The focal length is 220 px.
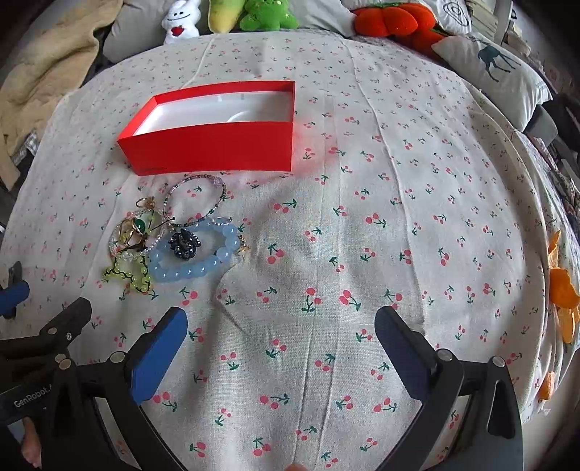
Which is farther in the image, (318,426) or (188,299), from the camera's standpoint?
(188,299)

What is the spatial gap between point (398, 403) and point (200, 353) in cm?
14.4

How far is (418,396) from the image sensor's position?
0.183ft

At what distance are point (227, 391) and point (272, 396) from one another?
0.097ft

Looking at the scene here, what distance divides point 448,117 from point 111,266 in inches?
21.09

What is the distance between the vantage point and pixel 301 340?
0.441 ft

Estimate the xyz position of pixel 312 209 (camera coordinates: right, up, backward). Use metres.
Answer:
(0.024, 0.030, -0.186)

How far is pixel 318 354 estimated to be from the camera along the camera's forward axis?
131 mm

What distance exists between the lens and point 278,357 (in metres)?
0.130

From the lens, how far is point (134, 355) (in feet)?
0.203

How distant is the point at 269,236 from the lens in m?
0.178

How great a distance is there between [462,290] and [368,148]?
17.9 centimetres

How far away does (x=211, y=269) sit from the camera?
16.7 cm

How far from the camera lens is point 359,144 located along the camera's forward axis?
224mm

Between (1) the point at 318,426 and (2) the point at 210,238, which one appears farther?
(2) the point at 210,238

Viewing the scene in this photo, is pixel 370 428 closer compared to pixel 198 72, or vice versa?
pixel 370 428

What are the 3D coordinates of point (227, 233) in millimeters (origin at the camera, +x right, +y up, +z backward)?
(-47, 10, -180)

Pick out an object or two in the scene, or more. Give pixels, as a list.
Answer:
- deer-print pillow (497, 68)
- beige blanket (43, 72)
- blue bead bracelet (195, 268)
